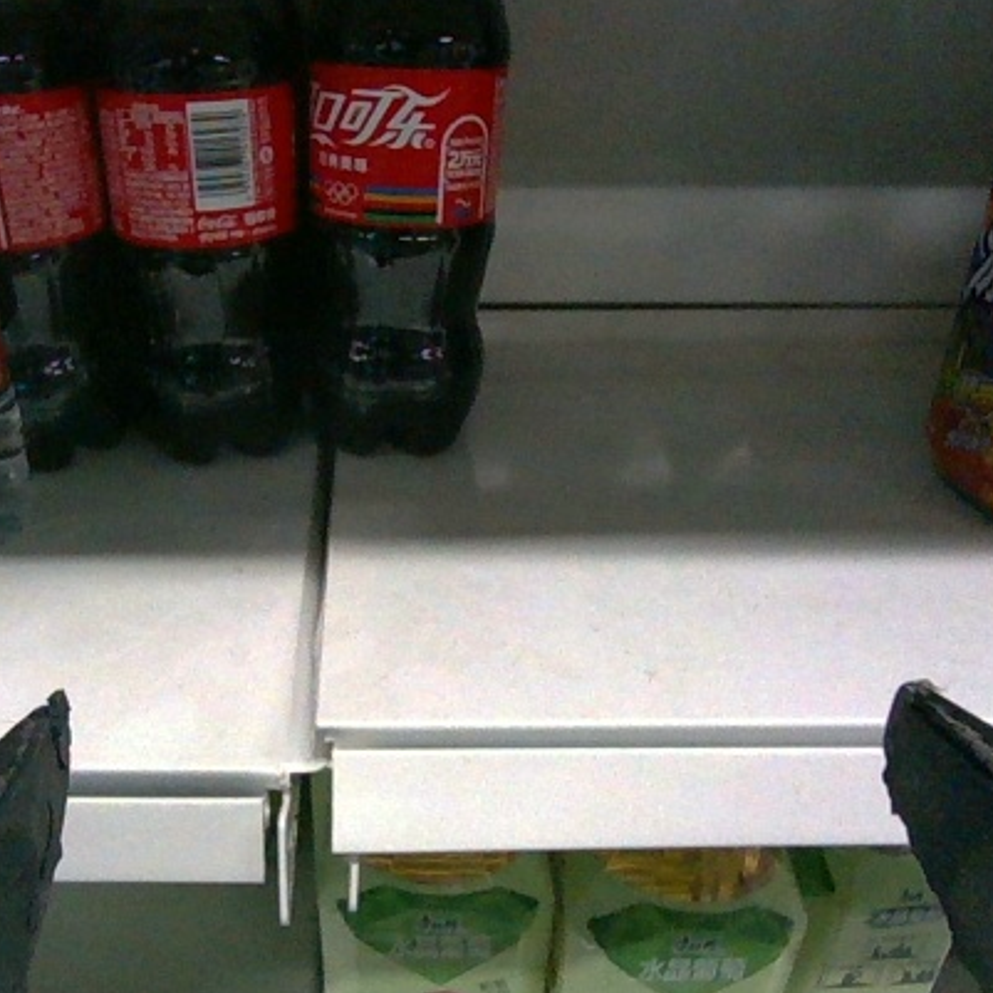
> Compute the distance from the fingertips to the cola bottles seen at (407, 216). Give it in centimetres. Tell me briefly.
31.5 cm.
